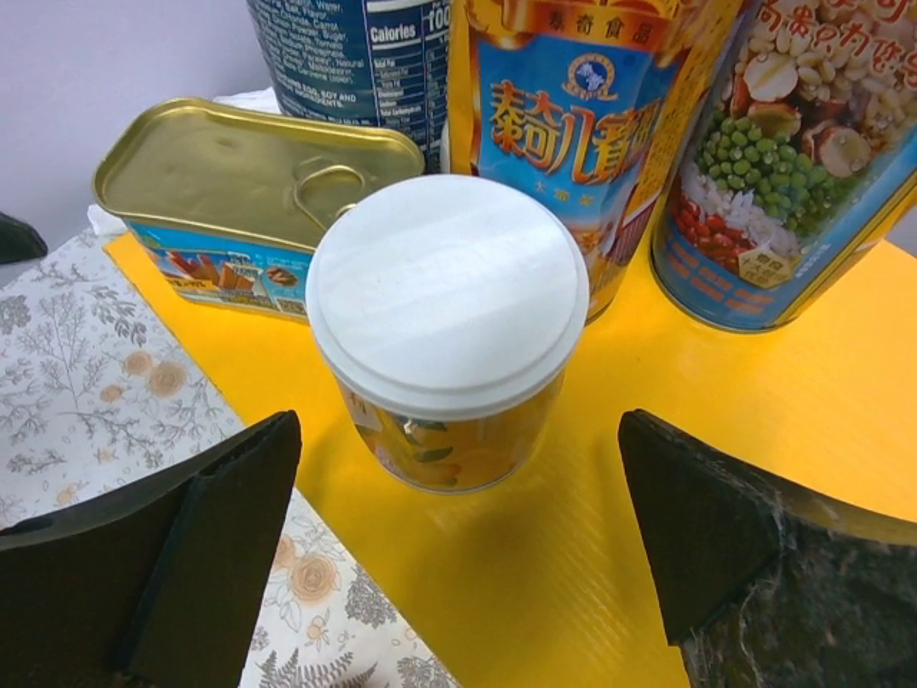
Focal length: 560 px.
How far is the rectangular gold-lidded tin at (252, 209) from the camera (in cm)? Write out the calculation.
True size ≈ 6.7 cm
Edge pixels: (237, 307), (268, 114)
Size in pixels = sqrt((268 - 237)^2 + (307 - 114)^2) = 195 px
Depth = focal length * true size / size in pixels = 560 * 6.7 / 195 = 19.2 cm
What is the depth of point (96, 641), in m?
0.068
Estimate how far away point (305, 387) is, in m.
0.195
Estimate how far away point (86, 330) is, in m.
0.607
